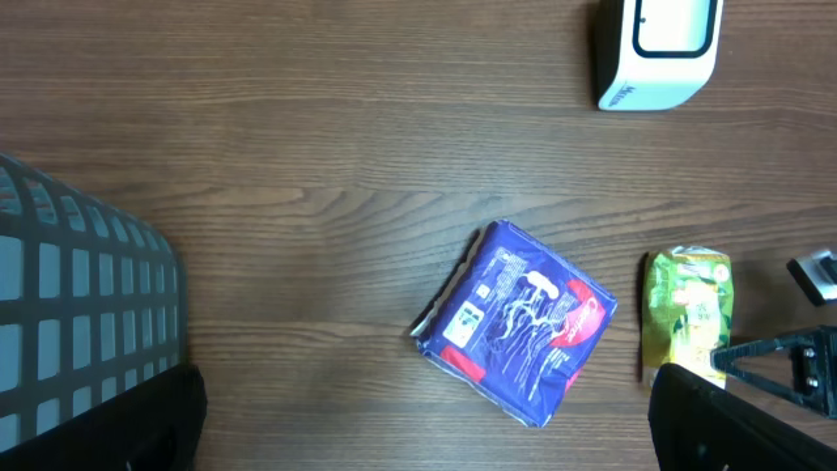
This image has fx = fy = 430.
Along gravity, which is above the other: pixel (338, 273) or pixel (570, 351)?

pixel (570, 351)

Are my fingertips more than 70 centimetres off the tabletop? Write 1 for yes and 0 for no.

0.

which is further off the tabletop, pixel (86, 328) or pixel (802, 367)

pixel (86, 328)

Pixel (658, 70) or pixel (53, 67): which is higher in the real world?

pixel (658, 70)

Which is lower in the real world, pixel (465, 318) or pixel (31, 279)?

pixel (465, 318)

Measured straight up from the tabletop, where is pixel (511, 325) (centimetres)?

6.2

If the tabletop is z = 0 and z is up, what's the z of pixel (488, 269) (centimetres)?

5.7

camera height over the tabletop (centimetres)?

40.0

